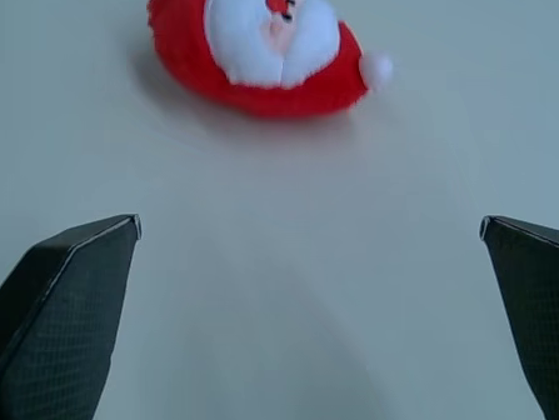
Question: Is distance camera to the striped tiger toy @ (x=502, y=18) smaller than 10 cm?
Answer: not in the image

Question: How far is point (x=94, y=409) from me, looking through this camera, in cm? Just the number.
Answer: 7.9

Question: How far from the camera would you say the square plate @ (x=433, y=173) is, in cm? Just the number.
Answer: no square plate visible

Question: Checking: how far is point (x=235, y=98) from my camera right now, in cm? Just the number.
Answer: 18.1

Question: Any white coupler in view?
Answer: no

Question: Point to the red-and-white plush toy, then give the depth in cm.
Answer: (x=261, y=44), 17.1 cm

